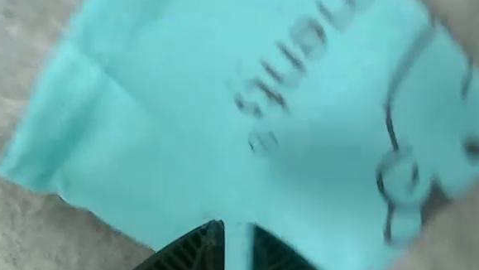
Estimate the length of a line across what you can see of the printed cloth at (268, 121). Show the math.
True span ≈ 17.3 cm
Edge pixels: (83, 4), (421, 217)
Apparent span = √((421 − 83)² + (217 − 4)²) = 400 px
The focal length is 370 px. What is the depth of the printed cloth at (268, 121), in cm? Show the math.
Depth = focal length × true span ÷ apparent span = 370 × 17.3 ÷ 400 = 16.0 cm
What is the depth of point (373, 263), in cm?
18.5
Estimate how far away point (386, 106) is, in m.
0.159
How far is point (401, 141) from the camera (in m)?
0.164
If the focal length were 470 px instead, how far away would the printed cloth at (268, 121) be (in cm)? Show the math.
Depth = focal length × true span ÷ apparent span = 470 × 17.3 ÷ 400 = 20.3 cm
